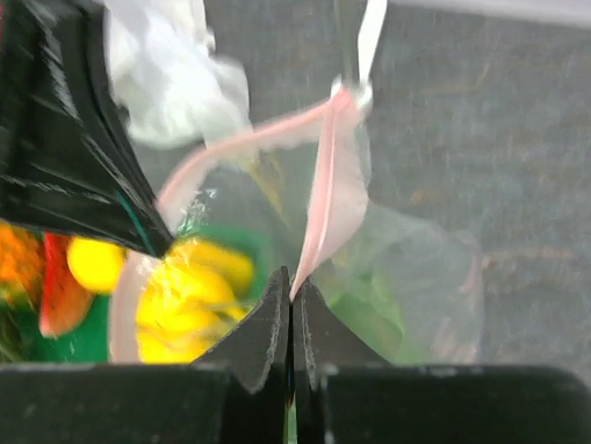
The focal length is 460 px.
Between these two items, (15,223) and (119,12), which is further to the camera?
(119,12)

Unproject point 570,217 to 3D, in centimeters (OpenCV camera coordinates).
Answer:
(32.6, -0.5, 53.1)

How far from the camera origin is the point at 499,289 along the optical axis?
0.505 m

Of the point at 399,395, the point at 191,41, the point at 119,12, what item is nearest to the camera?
the point at 399,395

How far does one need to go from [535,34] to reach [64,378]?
2.503 ft

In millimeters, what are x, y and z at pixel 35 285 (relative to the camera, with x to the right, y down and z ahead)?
(-286, 70, 498)

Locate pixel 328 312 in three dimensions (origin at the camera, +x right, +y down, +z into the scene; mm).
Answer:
(8, 21, 107)

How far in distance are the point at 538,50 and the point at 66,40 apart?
651 millimetres

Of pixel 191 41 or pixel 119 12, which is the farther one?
pixel 191 41

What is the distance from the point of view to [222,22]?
0.710 metres

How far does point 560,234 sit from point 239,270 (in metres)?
0.372

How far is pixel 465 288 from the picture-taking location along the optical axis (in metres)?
0.509

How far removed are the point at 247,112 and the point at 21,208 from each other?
44.6 cm

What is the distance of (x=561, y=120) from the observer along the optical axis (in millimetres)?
584

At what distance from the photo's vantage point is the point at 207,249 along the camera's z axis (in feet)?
1.621

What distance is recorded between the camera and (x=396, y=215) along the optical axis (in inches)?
21.72

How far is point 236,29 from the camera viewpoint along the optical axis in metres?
0.701

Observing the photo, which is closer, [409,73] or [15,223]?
[15,223]

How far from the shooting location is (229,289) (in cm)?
43.9

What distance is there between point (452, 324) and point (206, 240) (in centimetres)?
28.5

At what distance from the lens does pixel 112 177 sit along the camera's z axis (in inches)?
8.18

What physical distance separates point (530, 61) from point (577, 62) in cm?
6.3

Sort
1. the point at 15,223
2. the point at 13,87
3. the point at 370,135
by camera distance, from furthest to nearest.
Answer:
the point at 370,135, the point at 15,223, the point at 13,87
